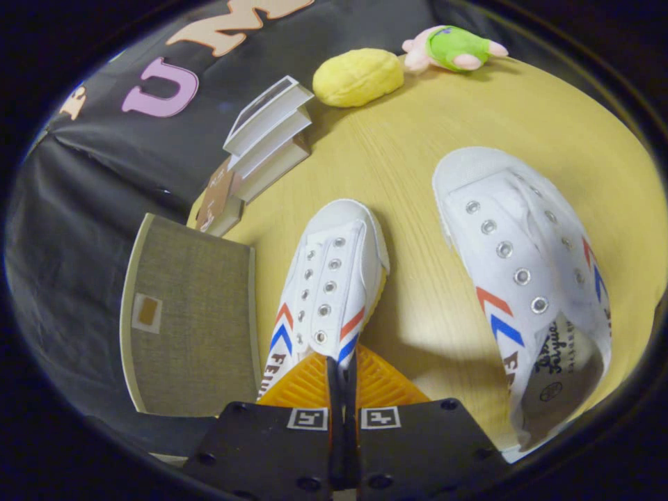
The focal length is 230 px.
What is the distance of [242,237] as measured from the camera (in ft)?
1.255

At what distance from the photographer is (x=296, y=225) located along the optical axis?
29.8 centimetres

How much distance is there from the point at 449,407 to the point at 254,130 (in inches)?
16.06

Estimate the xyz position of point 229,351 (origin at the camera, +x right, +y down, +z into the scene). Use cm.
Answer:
(-12.4, 13.4, 22.5)

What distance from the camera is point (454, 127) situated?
0.194m

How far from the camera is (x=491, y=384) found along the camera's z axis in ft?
0.354

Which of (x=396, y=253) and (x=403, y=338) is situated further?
(x=396, y=253)

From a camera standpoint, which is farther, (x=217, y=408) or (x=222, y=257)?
(x=222, y=257)

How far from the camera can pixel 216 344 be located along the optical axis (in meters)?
0.216

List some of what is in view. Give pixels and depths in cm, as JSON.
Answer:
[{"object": "worktop", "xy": [408, 139], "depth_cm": 22.8}, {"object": "box", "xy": [193, 313], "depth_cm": 21.0}]

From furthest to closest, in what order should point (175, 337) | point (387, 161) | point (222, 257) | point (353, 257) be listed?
point (222, 257) → point (387, 161) → point (175, 337) → point (353, 257)

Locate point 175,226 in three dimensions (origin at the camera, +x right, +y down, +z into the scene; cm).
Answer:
(-19.6, -3.6, 23.1)

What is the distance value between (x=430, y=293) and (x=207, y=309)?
23.6 cm

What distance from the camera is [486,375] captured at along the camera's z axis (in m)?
0.114

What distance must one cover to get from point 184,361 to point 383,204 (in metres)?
0.281

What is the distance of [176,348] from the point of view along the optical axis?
0.172m

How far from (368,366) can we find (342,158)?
28.1 cm

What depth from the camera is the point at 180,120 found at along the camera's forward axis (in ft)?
1.829
